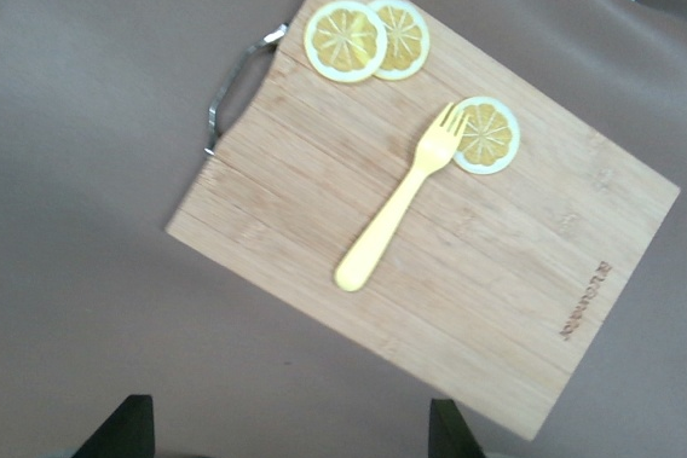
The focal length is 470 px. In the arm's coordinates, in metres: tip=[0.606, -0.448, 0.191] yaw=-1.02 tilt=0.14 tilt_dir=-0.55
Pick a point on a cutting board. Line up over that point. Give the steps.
Cutting board: at (496, 283)
Going straight down, the gripper lands at: (278, 321)
Gap right in the image ≈ 0.168 m
Gap up in the image ≈ 0.026 m
Image right, in the arm's axes = (cos(yaw), sin(yaw)) = (cos(-1.02), sin(-1.02)) = (0.523, -0.852)
Image up, in the arm's axes = (-sin(yaw), cos(yaw)) = (0.852, 0.523)
Move = gap right * image right + gap up * image up = 0.168 * (0.523, -0.852) + 0.026 * (0.852, 0.523) = (0.110, -0.130) m
New position = tip + move = (0.606, -0.448) + (0.110, -0.130) = (0.716, -0.578) m
Distance to move = sqrt(0.110^2 + (-0.130)^2) = 0.170 m
Lined up already (within 0.02 m)? 0.170 >= 0.02, so no
